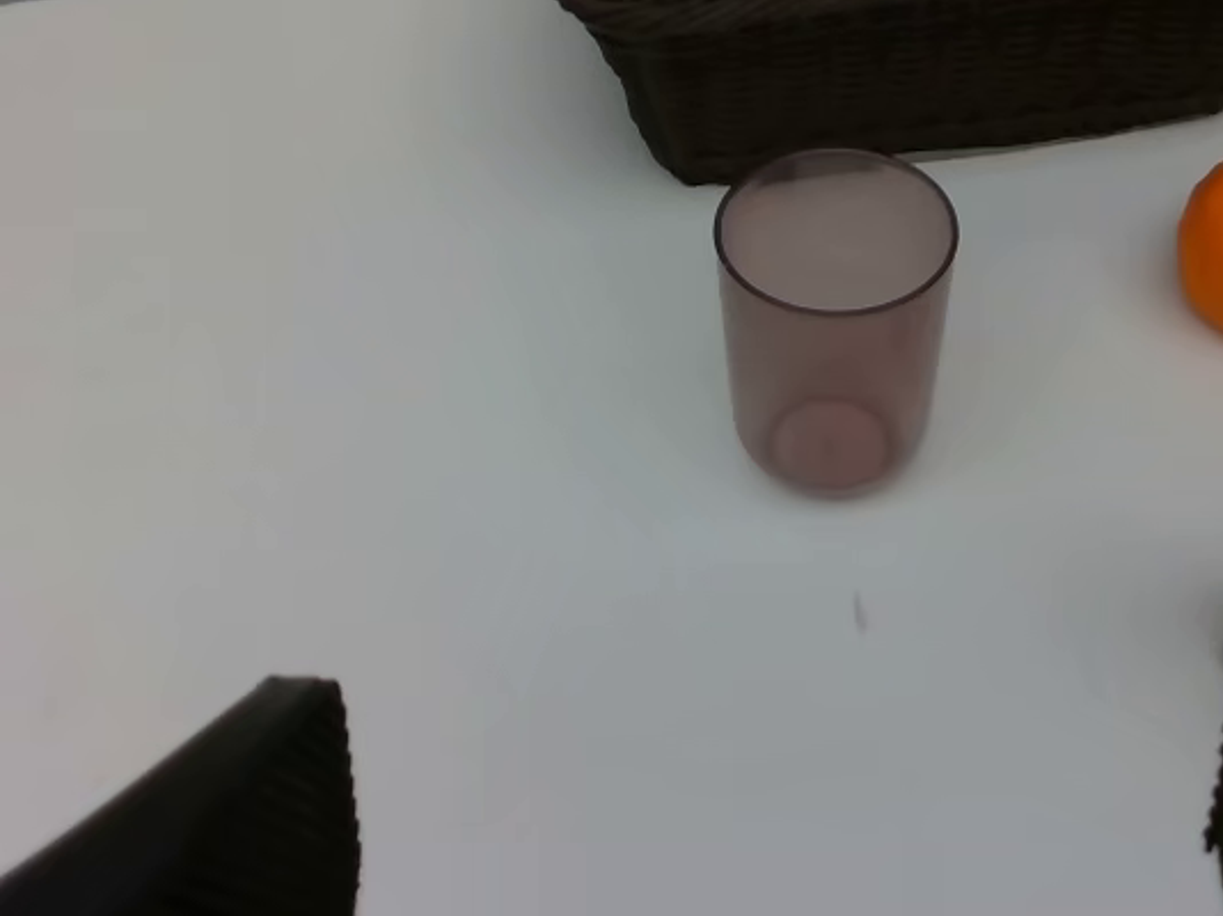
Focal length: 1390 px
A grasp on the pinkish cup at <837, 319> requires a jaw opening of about 2.5 inches.
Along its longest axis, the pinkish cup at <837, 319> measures 4.4 inches.
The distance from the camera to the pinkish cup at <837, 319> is 14.8 inches.
